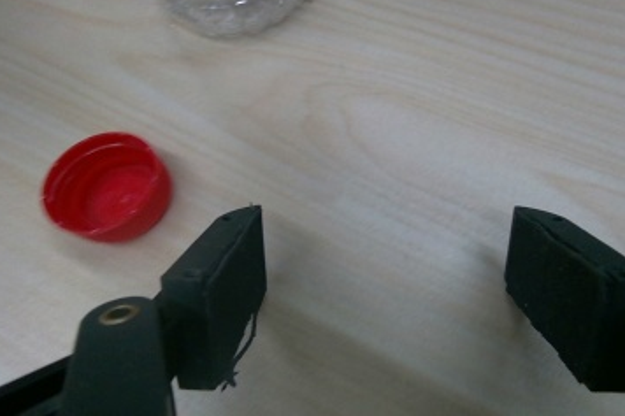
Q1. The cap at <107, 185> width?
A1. Just about 3.2 centimetres.

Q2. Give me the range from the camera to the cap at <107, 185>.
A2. It's 11.8 centimetres away.

